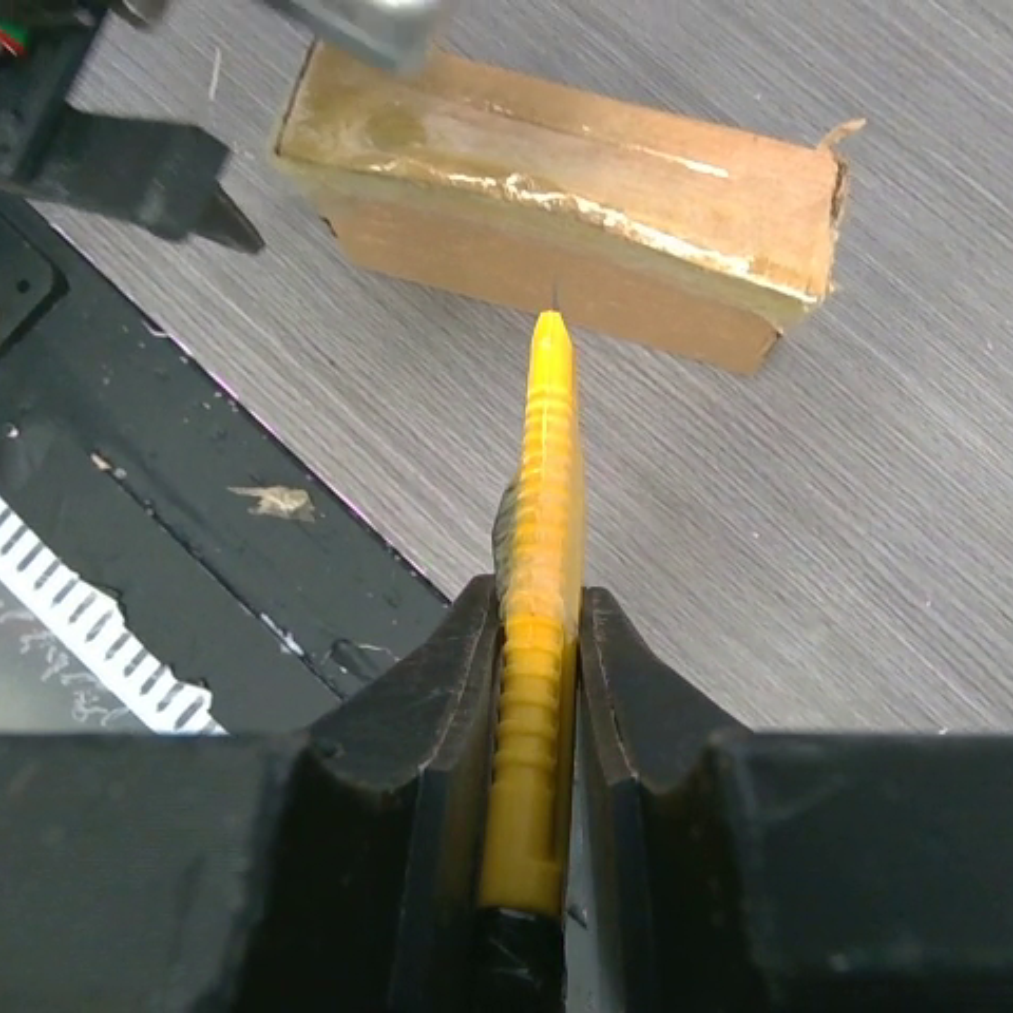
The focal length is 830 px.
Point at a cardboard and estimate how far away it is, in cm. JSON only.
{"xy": [492, 184], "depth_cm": 25.9}
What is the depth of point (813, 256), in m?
0.25
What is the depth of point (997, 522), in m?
0.34
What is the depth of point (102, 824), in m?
0.03
